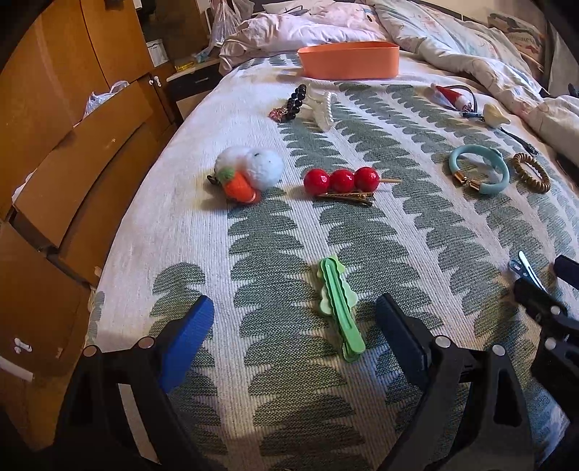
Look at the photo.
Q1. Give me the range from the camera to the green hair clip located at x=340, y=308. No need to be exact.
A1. 11 centimeters.

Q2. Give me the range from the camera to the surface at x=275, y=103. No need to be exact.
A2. 28 centimeters.

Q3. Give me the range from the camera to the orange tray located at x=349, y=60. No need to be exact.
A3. 30 centimeters.

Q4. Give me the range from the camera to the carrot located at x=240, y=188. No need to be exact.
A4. 14 centimeters.

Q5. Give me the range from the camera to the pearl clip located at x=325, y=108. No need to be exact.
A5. 22 centimeters.

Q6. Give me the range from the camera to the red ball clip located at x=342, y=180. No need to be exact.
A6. 15 centimeters.

